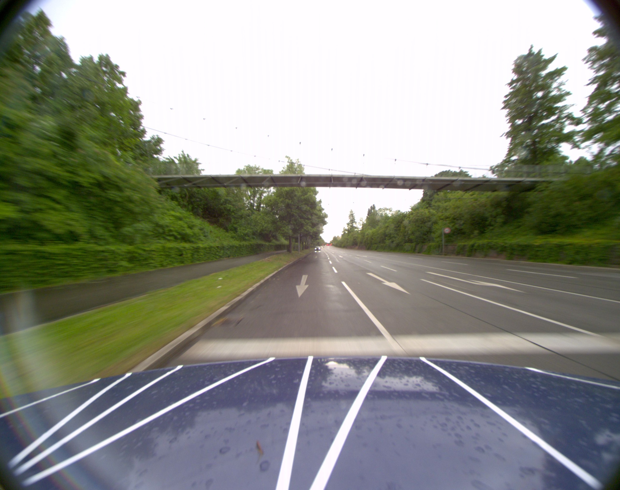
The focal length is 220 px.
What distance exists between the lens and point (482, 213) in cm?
2165

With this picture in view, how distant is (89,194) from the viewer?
10.7m

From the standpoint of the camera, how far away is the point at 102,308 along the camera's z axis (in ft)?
17.5

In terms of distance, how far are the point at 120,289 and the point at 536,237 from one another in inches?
958

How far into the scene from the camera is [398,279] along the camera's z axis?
10243 millimetres

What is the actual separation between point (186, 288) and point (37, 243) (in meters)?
6.23

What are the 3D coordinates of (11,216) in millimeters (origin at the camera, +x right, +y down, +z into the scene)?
(-9888, -1024, 7186)

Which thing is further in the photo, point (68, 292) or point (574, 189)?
point (574, 189)

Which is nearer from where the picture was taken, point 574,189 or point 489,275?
point 489,275

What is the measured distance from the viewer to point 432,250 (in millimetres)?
26382

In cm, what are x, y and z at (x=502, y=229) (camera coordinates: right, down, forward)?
(1672, -154, 1904)

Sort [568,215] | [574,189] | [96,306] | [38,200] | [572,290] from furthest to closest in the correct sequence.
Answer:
[574,189] → [568,215] → [38,200] → [572,290] → [96,306]

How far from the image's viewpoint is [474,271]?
12295mm

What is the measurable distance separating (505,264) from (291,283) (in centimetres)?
1602

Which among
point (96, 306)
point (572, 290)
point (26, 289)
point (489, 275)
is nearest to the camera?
point (96, 306)

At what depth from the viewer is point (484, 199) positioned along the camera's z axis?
20.6 metres

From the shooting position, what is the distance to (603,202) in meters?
13.4

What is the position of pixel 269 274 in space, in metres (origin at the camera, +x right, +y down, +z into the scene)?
(-2.34, 1.49, 12.08)

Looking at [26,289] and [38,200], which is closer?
[26,289]

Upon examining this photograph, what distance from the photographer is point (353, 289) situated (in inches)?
331

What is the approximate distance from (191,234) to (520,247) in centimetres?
2290

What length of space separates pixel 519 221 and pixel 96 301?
93.1 feet

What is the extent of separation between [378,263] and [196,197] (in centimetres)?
2289
